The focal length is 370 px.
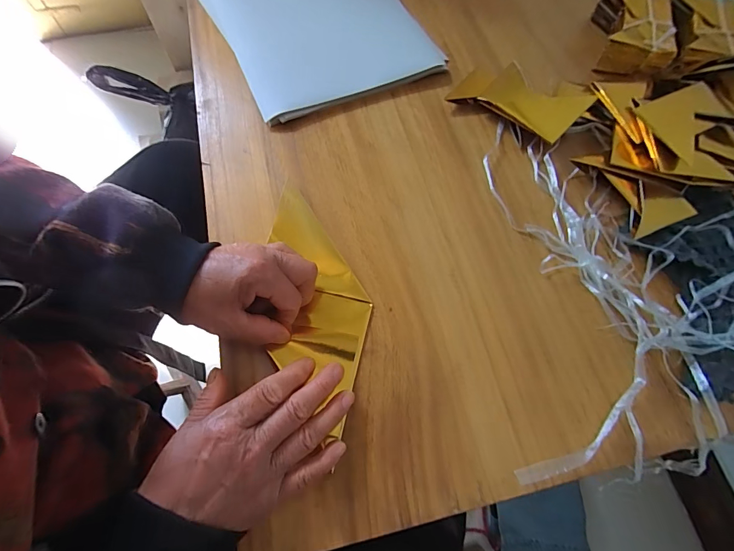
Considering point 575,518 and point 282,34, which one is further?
point 575,518

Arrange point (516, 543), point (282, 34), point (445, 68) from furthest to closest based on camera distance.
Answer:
point (516, 543)
point (282, 34)
point (445, 68)

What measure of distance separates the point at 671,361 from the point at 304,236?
0.340m

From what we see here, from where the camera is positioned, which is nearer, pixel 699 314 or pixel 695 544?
pixel 699 314

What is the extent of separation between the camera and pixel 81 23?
0.993 meters

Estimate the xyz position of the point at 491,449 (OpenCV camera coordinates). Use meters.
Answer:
(0.096, 0.134, 0.286)

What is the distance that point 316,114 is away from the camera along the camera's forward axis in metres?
0.402

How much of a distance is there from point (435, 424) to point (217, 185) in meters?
0.300

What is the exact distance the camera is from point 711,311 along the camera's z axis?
31.9 centimetres

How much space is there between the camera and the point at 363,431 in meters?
0.289

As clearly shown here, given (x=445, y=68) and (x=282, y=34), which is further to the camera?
(x=282, y=34)

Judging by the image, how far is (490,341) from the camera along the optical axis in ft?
1.051

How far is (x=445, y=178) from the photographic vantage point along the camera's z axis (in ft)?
1.261

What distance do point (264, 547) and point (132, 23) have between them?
4.051ft

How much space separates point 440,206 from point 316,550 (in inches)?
11.97

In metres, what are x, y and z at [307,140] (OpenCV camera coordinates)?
(-0.063, -0.144, 0.395)

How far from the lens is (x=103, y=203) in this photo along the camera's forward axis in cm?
25.1

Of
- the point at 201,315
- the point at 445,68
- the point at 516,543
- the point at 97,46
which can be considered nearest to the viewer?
the point at 201,315

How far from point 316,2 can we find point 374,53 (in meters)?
0.094

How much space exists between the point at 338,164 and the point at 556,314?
254 millimetres

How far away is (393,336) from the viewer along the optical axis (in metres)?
0.318

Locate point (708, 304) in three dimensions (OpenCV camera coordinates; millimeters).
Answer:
(295, 25, 322)

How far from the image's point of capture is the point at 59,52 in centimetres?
97.2
